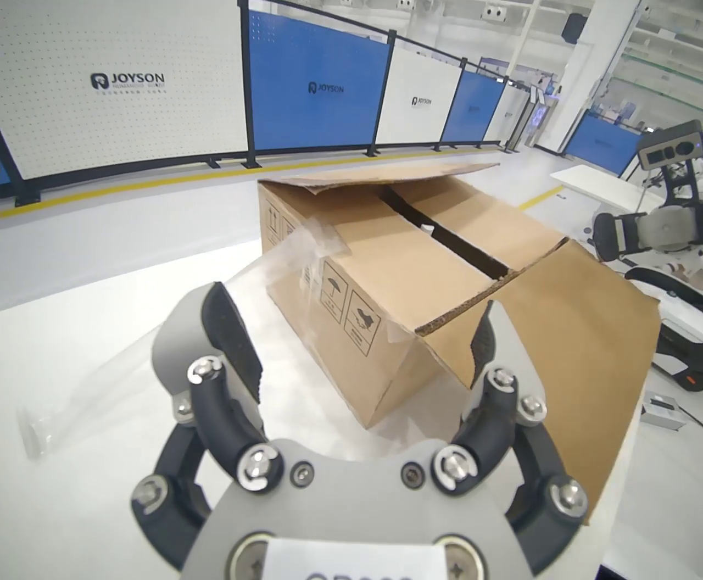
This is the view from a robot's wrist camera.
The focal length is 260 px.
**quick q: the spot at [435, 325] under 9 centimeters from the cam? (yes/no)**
No.

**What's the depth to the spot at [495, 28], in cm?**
Looks like 472.8 centimeters.

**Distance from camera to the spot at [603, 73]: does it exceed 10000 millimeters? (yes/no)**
No.

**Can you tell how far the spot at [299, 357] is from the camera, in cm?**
Somewhere near 31.7 centimeters.

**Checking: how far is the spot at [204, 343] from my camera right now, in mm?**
Roughly 82 millimeters from the viewpoint.

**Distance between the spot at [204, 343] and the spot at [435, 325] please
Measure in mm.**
Around 135 millimeters.

